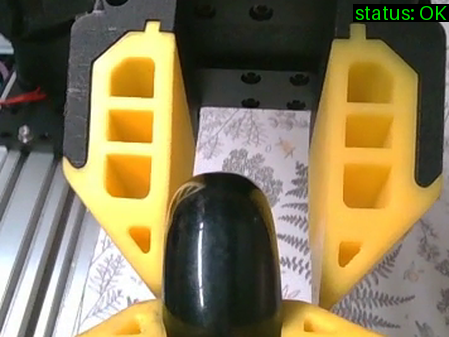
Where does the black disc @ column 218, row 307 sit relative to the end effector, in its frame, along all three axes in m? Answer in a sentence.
The arm brings its fingertips to the black disc @ column 218, row 307 by translating the gripper 0.001 m to the left, 0.017 m up and 0.012 m back.

